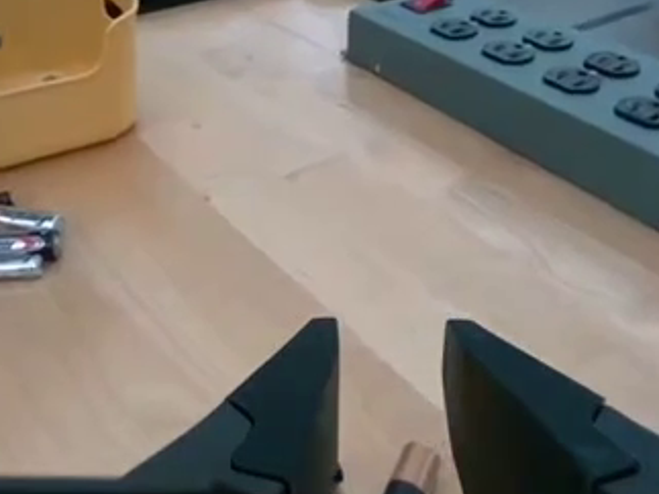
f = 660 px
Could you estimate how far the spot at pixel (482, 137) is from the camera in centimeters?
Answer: 41.7 cm.
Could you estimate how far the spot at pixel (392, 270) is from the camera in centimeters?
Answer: 31.5 cm.
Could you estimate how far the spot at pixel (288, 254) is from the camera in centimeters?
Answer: 32.4 cm.
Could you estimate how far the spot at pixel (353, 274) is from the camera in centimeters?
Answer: 31.2 cm.
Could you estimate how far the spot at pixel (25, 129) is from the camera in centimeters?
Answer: 36.5 cm.
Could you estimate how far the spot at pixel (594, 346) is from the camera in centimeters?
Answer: 27.8 cm.
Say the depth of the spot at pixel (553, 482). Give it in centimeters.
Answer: 6.6 cm.
